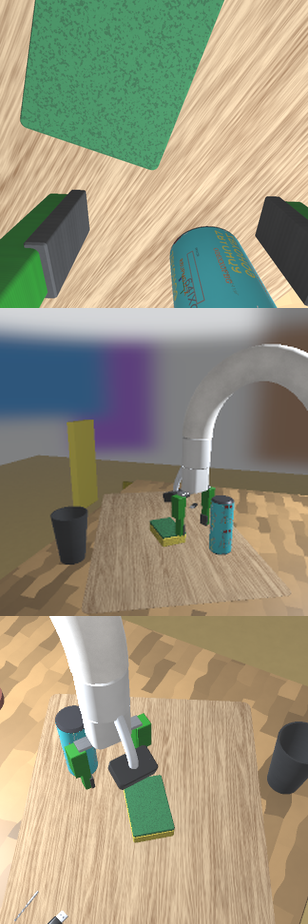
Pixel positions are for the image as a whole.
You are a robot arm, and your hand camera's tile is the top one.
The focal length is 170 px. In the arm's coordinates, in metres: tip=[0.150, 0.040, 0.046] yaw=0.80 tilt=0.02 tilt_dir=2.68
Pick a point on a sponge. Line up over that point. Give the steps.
Sponge: pixel (113, 72)
Going straight down, the gripper lands at: (167, 174)
Gap right in the picture ~ -0.027 m
Gap up in the picture ~ 0.058 m
Picture right, in the arm's axes = (cos(yaw), sin(yaw)) = (cos(0.80), sin(0.80)) = (0.697, 0.717)
Picture up, in the arm's axes = (-sin(yaw), cos(yaw)) = (-0.717, 0.697)
Move = gap right * picture right + gap up * picture up = -0.027 * (0.697, 0.717) + 0.058 * (-0.717, 0.697) = (-0.060, 0.021) m
Target = tip + move = (0.150, 0.040) + (-0.060, 0.021) = (0.090, 0.061) m
Length of the move = sqrt((-0.060)**2 + 0.021**2) = 0.064 m
Already lined up (within 0.02 m)? 0.064 >= 0.02, so no
